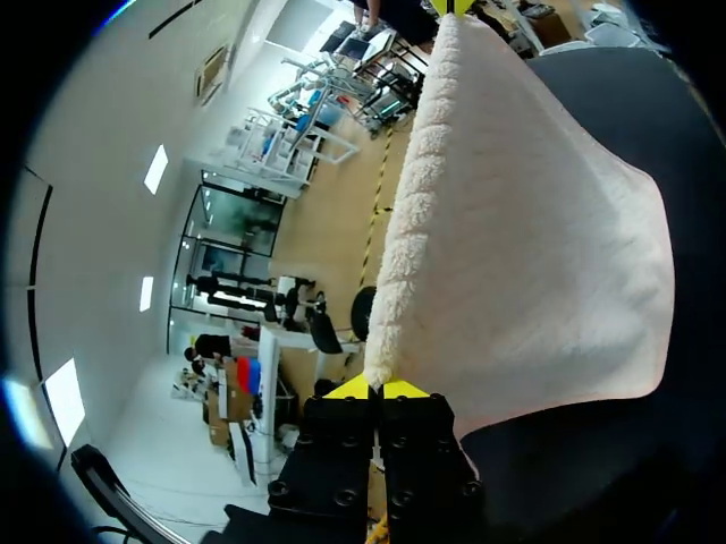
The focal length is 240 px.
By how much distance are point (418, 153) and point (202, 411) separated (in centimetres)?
324.1

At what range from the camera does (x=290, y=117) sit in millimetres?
2010

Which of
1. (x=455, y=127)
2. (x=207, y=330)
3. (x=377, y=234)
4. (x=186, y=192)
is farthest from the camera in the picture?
(x=207, y=330)

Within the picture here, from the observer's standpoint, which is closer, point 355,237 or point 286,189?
point 355,237

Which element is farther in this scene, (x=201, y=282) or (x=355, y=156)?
(x=355, y=156)

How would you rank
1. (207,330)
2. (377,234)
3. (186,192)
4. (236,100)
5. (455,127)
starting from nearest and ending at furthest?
(455,127), (377,234), (236,100), (186,192), (207,330)

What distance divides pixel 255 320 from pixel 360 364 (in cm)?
293.0

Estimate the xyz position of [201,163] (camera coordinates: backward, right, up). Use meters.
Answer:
(-2.518, -2.473, 1.690)

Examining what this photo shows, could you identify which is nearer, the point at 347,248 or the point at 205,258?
the point at 347,248

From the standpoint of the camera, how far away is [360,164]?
2328 mm

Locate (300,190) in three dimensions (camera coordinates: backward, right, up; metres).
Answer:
(-3.644, -1.190, 1.474)

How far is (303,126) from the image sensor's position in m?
2.224

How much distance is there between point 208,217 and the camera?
3.378 metres

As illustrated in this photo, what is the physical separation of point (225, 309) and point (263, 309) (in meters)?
2.128

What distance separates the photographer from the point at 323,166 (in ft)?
10.400

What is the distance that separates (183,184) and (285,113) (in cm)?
229.0

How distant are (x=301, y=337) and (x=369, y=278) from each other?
68.4 cm

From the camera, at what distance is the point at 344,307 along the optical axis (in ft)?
6.740

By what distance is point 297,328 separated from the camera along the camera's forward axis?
2528 millimetres

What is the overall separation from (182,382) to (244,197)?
3.275 metres

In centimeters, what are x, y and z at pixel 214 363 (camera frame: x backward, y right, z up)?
(-250.5, -204.5, -107.9)

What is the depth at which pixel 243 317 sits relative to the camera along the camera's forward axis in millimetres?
3813

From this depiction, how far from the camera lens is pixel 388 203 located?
1839 mm
